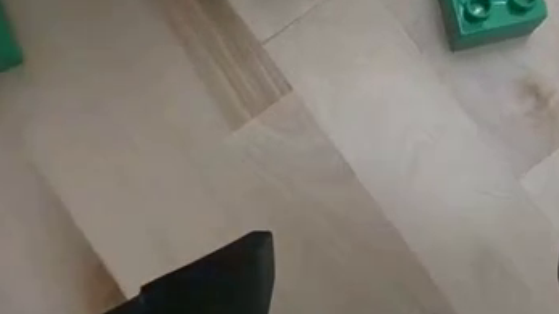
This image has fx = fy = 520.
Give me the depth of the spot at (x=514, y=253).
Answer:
0.178 metres.
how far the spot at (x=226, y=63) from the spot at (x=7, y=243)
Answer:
0.104 metres.
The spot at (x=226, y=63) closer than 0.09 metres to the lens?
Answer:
No.
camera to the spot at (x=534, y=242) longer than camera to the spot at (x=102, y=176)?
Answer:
No.
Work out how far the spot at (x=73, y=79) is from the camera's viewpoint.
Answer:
0.212 metres.
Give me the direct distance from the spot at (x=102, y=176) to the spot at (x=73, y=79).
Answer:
0.039 metres.
